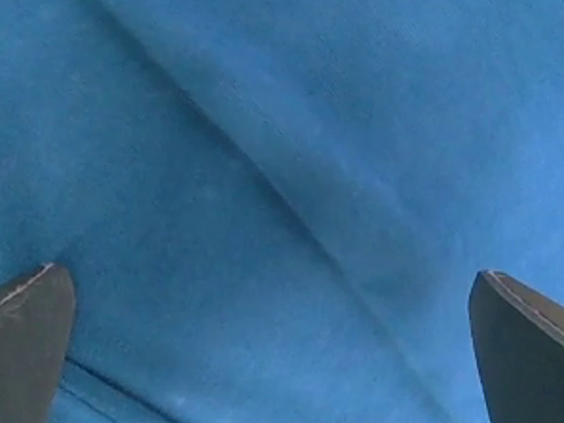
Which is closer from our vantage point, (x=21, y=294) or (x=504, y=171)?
(x=21, y=294)

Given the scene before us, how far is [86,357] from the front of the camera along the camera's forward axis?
149 millimetres

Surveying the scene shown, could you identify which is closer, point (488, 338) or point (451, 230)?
point (488, 338)

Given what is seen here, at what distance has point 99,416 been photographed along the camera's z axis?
15.0 cm

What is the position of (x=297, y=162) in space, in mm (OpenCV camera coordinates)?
(3, -10, 149)

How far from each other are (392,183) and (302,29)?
0.037 m

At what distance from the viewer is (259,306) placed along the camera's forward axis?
0.506 ft

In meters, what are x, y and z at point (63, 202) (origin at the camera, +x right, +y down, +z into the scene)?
(-0.042, -0.002, 0.142)

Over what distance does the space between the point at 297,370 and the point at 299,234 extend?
0.029 meters

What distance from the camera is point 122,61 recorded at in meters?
0.140

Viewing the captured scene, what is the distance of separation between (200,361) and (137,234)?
29 millimetres

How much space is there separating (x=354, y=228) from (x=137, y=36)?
5.8 centimetres

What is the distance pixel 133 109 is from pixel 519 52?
8.2 cm

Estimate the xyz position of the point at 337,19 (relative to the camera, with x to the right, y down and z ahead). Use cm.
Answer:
(1.1, -3.9, 14.9)

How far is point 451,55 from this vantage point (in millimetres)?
155

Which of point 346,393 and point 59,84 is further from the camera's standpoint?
point 346,393

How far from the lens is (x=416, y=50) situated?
0.153 metres

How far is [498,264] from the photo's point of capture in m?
0.166

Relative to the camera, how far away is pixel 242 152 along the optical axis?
147 millimetres

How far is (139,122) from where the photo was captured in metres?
0.143

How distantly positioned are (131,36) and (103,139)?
0.020 meters
